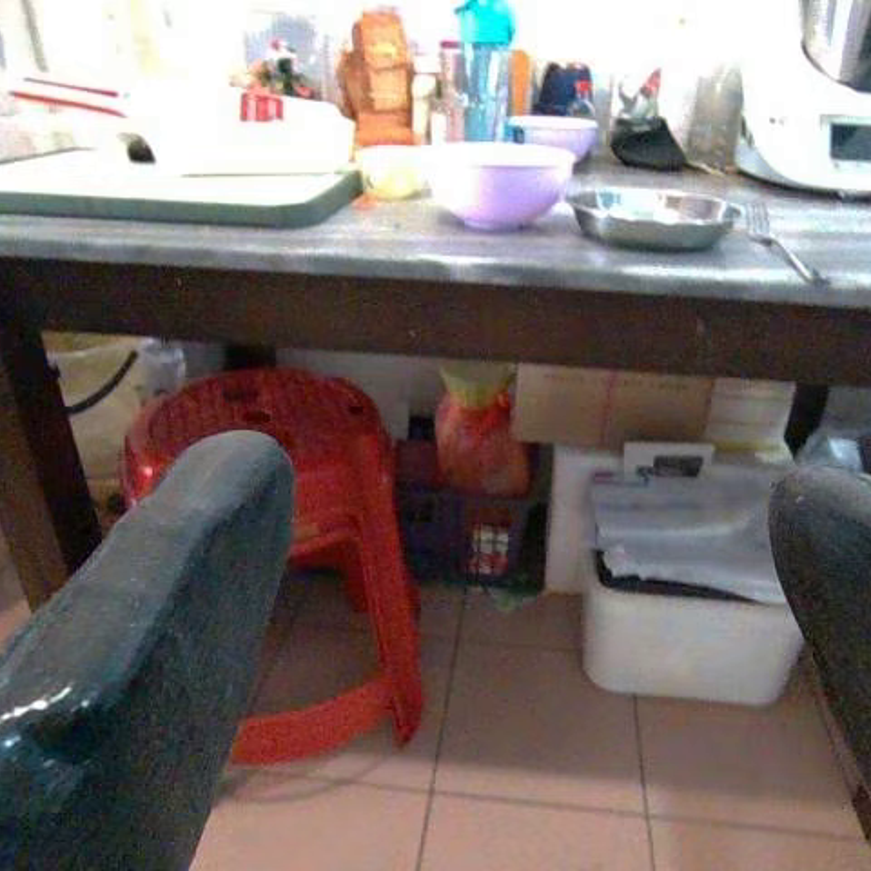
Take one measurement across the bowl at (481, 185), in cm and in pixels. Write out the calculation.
True size ≈ 12.0 cm
Edges: (430, 185), (565, 185)
Apparent size = 565 - 430 = 135 px
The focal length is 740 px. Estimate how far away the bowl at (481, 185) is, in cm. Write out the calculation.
Distance from the camera = focal length × true size / apparent size = 740 × 12.0 / 135 = 65.8 cm
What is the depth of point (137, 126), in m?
0.721
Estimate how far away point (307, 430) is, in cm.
85.9
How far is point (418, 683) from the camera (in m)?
1.012
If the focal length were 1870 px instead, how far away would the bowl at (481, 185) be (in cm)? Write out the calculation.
Distance from the camera = focal length × true size / apparent size = 1870 × 12.0 / 135 = 166.2 cm
